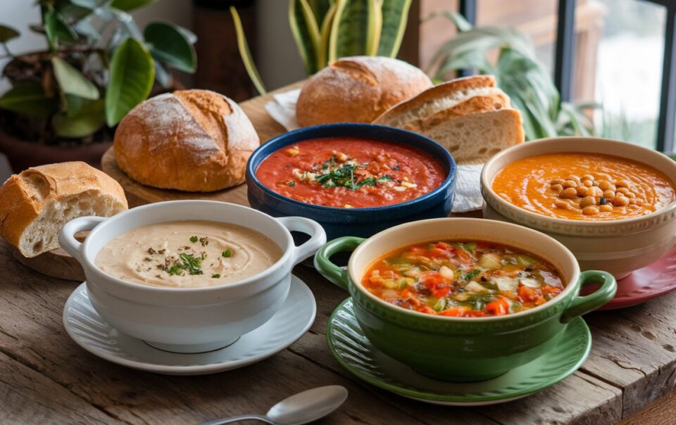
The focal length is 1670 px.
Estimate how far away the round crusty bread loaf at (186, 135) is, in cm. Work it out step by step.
Opposite edges: (113, 142), (260, 142)
Real size ≈ 11.7 cm
Apparent size = 260 - 113 = 147 px
Depth = focal length * real size / apparent size = 1670 * 11.7 / 147 = 132.9 cm
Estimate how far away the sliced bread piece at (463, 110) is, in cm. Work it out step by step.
Opposite edges: (401, 126), (506, 97)
Real size ≈ 8.6 cm
Apparent size = sqrt((506 - 401)^2 + (126 - 97)^2) = 109 px
Depth = focal length * real size / apparent size = 1670 * 8.6 / 109 = 131.8 cm
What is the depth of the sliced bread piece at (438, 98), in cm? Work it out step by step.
Opposite edges: (372, 122), (496, 81)
Real size ≈ 10.4 cm
Apparent size = sqrt((496 - 372)^2 + (122 - 81)^2) = 131 px
Depth = focal length * real size / apparent size = 1670 * 10.4 / 131 = 132.6 cm
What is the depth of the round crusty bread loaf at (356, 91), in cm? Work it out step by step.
Opposite edges: (299, 93), (433, 85)
Real size ≈ 11.2 cm
Apparent size = sqrt((433 - 299)^2 + (93 - 85)^2) = 134 px
Depth = focal length * real size / apparent size = 1670 * 11.2 / 134 = 139.6 cm
